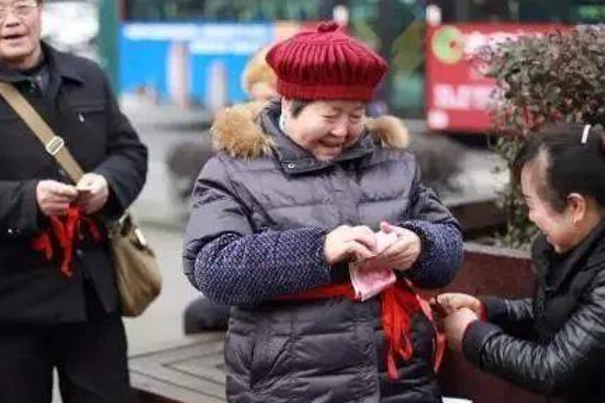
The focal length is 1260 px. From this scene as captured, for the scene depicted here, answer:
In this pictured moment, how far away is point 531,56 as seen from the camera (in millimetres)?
4220

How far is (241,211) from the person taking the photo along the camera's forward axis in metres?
2.78

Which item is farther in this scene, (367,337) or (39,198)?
(39,198)

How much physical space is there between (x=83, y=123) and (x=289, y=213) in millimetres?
1227

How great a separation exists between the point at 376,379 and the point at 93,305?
132 cm

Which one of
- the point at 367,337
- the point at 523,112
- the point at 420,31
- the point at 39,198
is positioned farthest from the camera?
the point at 420,31

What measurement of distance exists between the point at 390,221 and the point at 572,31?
6.27ft

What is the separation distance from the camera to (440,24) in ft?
47.2

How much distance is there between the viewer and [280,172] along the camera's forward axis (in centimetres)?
280

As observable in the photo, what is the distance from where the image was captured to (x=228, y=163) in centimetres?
282

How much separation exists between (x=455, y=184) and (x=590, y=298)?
4.69 meters

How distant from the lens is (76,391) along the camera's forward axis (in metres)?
3.78

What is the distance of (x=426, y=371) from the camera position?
2820mm

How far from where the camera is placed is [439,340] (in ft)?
9.97

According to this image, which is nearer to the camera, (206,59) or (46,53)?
(46,53)

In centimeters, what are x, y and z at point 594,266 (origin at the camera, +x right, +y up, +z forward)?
(65, -14, 283)

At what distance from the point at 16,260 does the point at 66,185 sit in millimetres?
285

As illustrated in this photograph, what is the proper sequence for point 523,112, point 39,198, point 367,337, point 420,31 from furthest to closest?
point 420,31 > point 523,112 > point 39,198 > point 367,337

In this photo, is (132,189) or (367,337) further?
(132,189)

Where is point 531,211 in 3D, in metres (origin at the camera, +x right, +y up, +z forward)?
(0.53, -0.02, 2.96)

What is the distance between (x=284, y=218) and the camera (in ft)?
9.05

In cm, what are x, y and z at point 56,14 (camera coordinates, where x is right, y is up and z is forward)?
(-729, 555, 3726)

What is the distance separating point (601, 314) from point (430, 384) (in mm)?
405
